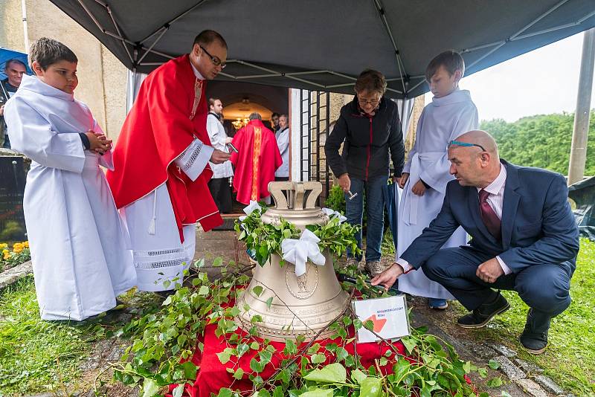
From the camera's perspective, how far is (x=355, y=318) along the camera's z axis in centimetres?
135

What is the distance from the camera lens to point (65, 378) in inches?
67.9

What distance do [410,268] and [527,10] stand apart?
7.73 feet

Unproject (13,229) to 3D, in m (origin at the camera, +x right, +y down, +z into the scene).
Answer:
(-4.30, 0.47, 4.63)

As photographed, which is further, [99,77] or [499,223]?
[99,77]

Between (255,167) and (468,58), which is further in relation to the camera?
(255,167)

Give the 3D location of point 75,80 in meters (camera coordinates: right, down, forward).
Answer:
(-1.62, -0.86, 2.23)

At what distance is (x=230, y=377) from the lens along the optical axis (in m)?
1.26

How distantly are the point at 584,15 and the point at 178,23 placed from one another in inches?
140

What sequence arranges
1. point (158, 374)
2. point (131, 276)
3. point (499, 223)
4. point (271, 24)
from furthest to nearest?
point (271, 24) > point (131, 276) > point (499, 223) > point (158, 374)

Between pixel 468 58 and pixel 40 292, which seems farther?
pixel 468 58

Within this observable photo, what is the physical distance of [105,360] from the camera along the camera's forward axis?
1897 millimetres

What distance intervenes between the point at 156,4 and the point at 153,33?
461mm

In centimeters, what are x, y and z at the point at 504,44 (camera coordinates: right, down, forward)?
(200, -149, 295)

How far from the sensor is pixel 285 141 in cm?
740

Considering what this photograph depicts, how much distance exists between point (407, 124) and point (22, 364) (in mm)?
4592

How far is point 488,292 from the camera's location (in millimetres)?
2254

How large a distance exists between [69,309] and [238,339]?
5.00ft

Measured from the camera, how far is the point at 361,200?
10.8 feet

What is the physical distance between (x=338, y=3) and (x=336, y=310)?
8.91 ft

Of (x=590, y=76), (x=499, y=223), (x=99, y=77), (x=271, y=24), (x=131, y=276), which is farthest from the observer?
(x=99, y=77)

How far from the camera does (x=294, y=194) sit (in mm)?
1597

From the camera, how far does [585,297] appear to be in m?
2.98
